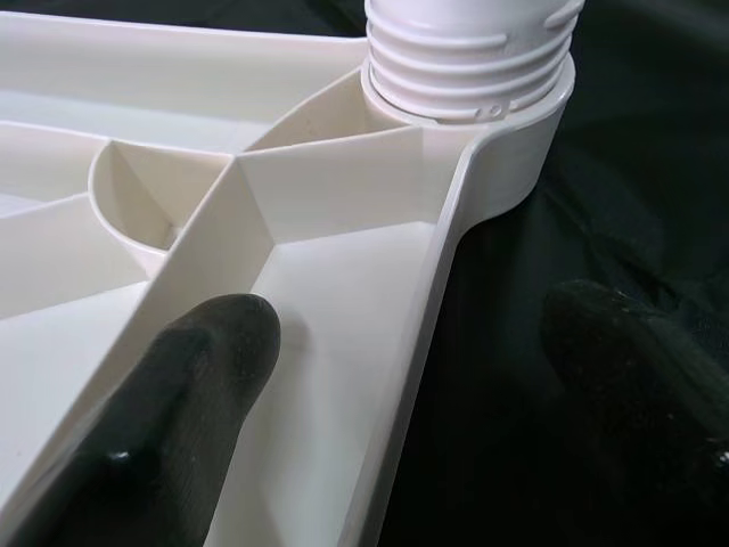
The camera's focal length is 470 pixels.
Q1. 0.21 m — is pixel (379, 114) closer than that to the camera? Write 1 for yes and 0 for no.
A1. 1

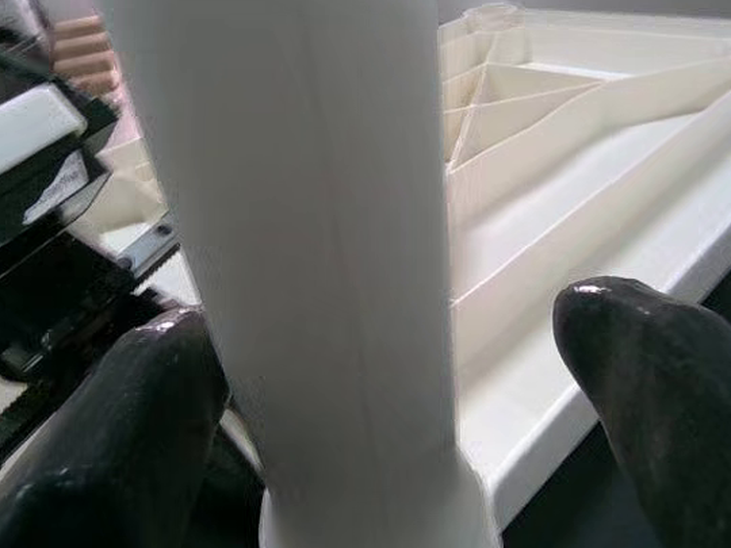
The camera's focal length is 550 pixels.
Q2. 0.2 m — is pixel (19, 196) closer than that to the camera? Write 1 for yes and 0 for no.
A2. 1

